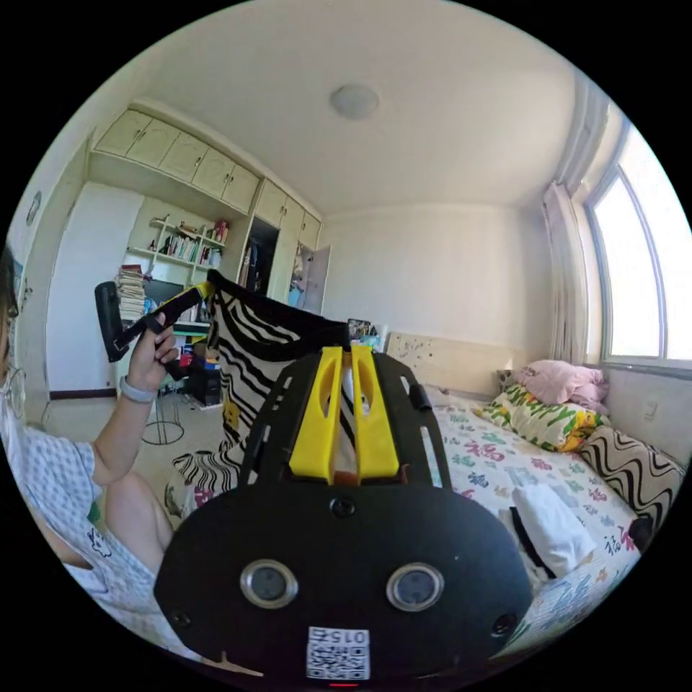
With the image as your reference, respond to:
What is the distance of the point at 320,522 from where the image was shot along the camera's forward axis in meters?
0.041

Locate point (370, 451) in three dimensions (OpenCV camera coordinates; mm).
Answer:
(9, 34, 63)

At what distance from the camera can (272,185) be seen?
1.910 metres

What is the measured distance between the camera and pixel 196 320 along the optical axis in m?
1.676

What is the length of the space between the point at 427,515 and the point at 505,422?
1.556 metres

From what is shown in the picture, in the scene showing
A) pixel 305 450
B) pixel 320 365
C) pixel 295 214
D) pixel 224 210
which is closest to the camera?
pixel 305 450

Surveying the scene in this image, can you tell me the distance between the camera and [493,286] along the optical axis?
1.873 metres

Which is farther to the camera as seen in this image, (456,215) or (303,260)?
(303,260)

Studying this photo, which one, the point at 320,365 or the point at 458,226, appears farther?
the point at 458,226

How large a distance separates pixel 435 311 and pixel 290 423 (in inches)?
94.13

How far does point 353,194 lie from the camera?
2268mm

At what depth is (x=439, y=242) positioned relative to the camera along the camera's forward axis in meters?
2.147

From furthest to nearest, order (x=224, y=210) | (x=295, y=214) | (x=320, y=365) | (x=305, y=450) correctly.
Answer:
(x=295, y=214)
(x=224, y=210)
(x=320, y=365)
(x=305, y=450)

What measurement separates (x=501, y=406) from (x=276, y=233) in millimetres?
2959

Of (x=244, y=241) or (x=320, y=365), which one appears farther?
(x=244, y=241)

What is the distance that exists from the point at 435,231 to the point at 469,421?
7.356 feet

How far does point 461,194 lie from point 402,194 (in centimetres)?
77.4

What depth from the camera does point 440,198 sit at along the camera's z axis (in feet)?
6.700

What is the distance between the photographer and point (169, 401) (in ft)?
5.145

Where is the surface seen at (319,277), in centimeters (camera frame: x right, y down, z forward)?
(-36.8, -105.8, 283.8)

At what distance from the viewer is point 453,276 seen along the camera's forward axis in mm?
2078

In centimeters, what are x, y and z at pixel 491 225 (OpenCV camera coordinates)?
(183.2, -155.7, 184.4)

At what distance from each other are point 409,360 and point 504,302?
130.1cm
